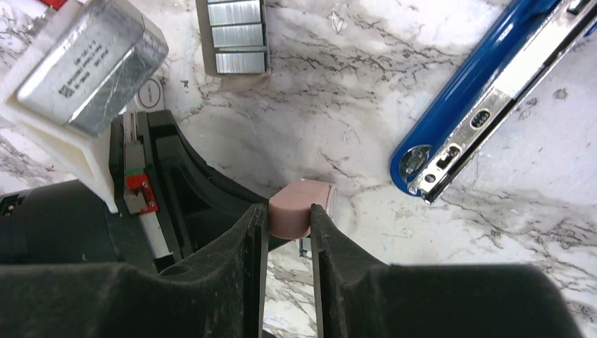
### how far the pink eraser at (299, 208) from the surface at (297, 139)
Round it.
7 cm.

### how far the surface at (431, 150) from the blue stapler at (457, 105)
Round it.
3 cm.

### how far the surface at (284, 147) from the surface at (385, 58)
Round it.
9 cm.

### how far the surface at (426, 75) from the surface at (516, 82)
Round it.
5 cm.

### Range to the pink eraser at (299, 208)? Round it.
14 cm.

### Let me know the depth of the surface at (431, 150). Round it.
17 cm.

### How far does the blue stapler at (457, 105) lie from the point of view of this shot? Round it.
16 cm.

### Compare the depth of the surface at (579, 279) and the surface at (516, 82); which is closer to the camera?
The surface at (516, 82).

